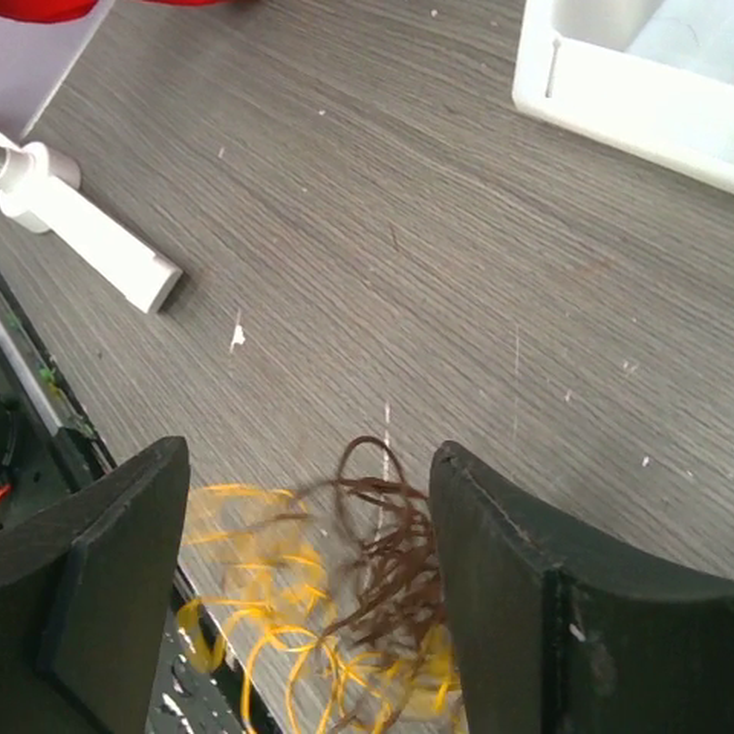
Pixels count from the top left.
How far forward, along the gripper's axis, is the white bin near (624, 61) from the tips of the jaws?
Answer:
13.6 centimeters
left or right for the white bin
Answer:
right
